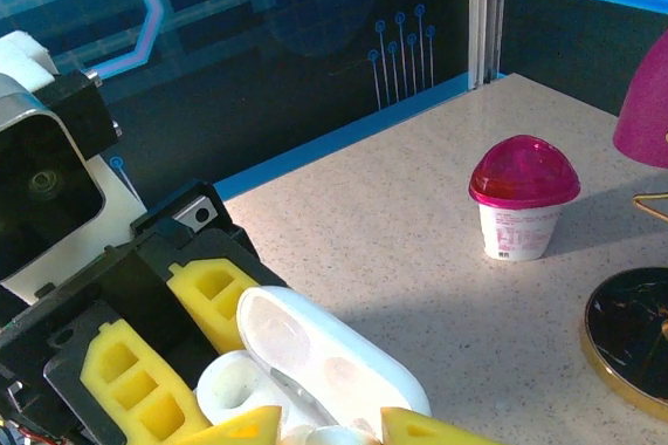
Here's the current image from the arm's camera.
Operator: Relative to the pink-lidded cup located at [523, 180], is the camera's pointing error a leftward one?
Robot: yes
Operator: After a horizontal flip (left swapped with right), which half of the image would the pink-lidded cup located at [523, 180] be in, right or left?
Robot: left
